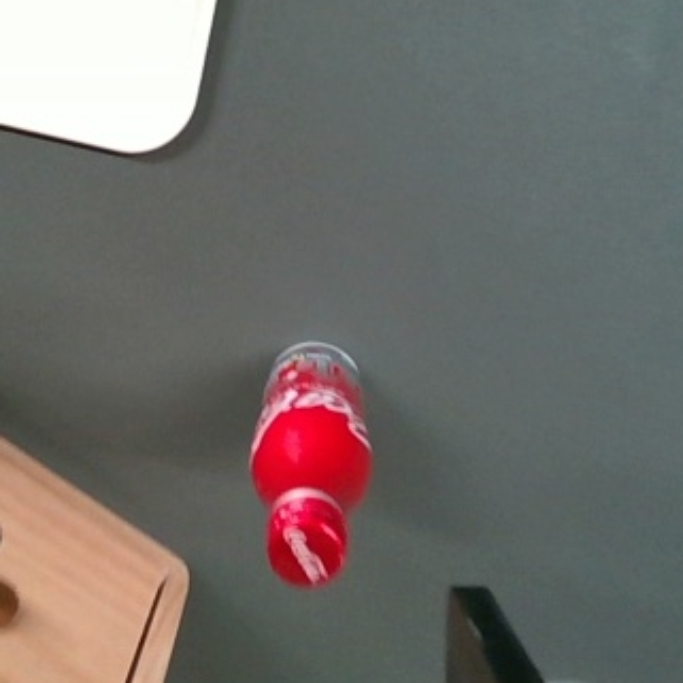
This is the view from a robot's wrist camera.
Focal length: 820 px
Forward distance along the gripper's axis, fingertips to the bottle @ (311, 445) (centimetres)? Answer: 17.5 centimetres
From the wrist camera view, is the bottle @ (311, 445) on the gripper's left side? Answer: no
